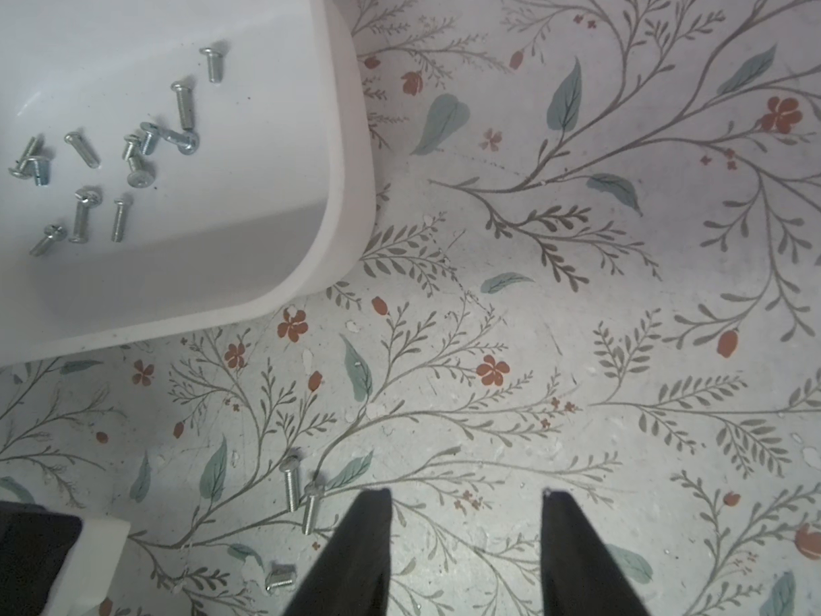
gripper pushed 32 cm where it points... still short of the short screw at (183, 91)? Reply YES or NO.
NO
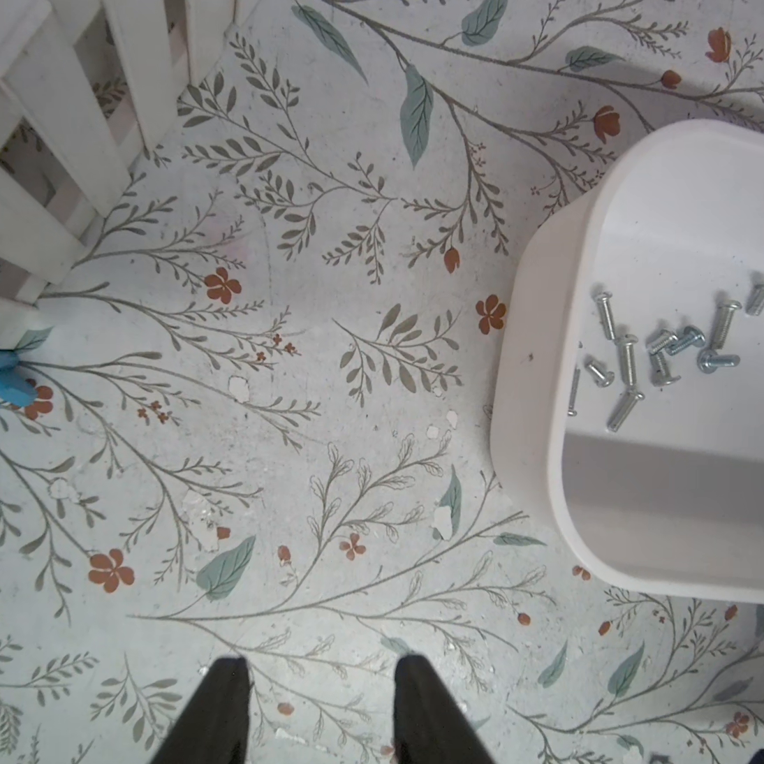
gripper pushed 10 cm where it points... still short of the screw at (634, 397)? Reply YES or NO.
YES
